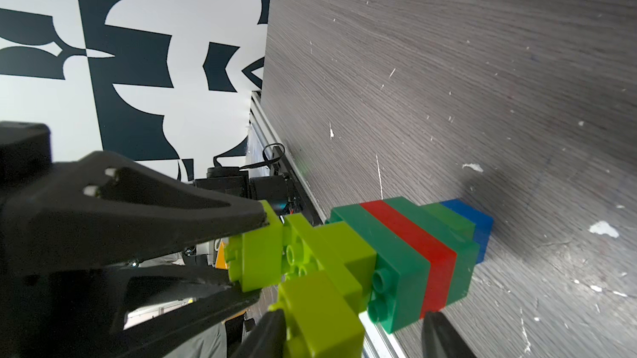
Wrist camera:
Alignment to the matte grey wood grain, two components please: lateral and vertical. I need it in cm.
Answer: 10.8cm right and 7.3cm up, then it's aligned.
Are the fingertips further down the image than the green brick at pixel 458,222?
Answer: Yes.
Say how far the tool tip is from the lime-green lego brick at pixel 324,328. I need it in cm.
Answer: 1.3cm, roughly.
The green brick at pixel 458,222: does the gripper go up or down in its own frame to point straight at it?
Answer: It's down in the gripper's frame.
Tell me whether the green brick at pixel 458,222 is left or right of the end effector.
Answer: Right, as far as I can tell.
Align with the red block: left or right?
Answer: right
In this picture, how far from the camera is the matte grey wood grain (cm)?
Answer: It's 14.5cm away.
